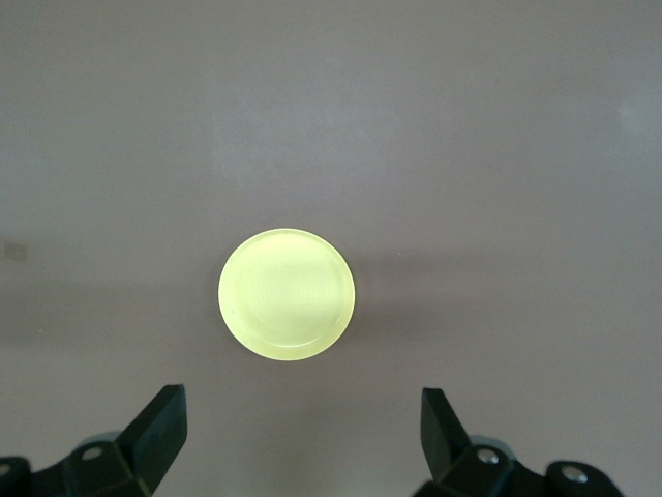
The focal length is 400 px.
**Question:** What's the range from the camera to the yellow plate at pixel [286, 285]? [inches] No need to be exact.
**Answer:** 22

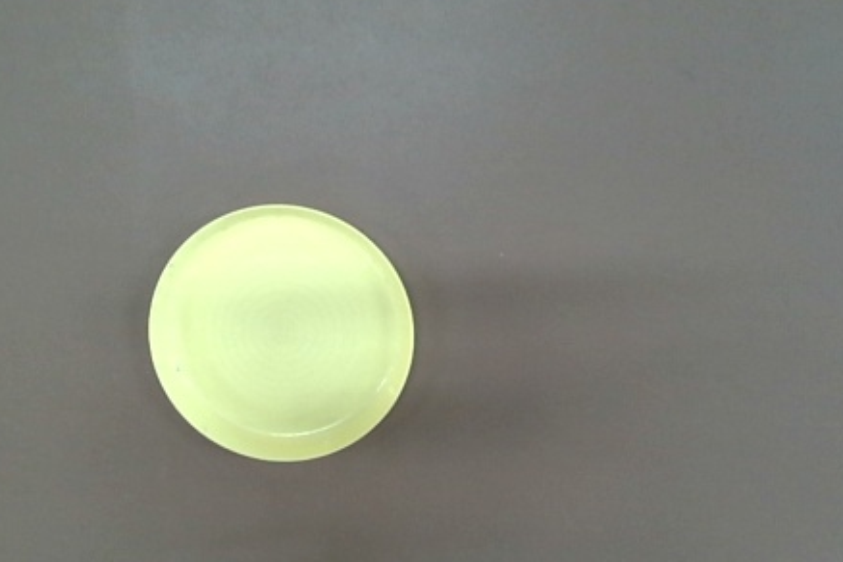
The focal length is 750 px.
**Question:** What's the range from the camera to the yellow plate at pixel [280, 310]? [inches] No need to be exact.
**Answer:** 21

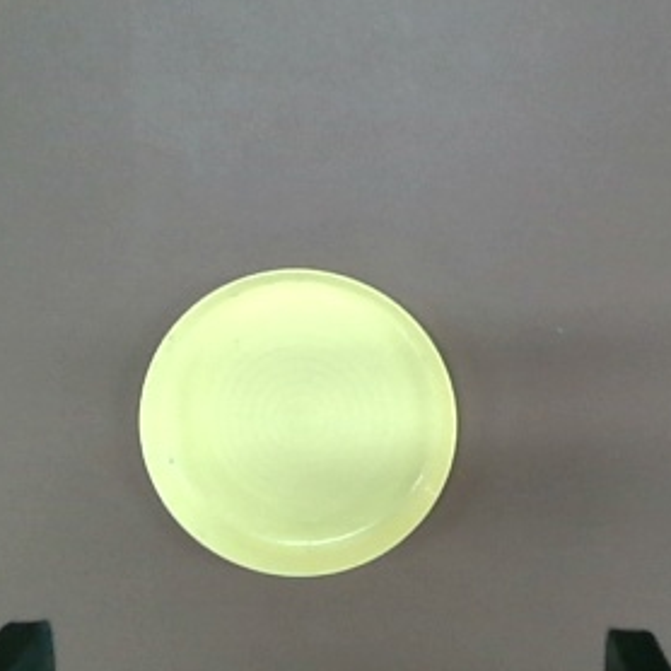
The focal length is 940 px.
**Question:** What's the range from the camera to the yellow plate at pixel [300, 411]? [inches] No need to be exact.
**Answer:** 22

